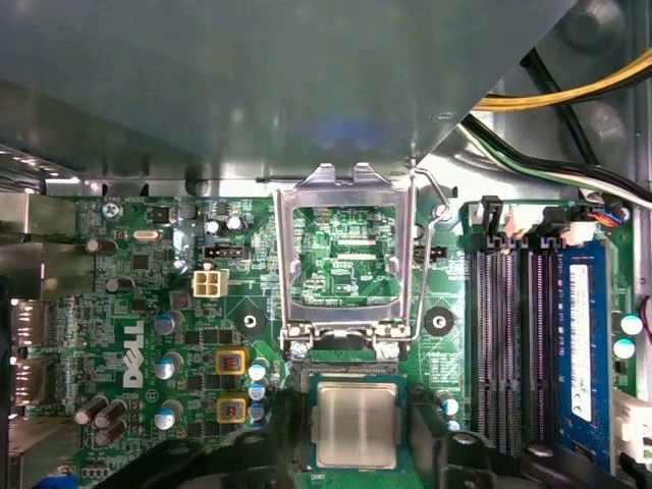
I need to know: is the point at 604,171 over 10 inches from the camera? no
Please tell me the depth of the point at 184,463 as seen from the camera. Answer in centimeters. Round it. 9 centimeters
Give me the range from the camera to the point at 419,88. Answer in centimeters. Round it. 8 centimeters
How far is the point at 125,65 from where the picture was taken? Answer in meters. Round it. 0.07 meters
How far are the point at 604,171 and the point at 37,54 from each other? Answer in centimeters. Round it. 18 centimeters
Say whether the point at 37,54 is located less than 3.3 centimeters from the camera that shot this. no
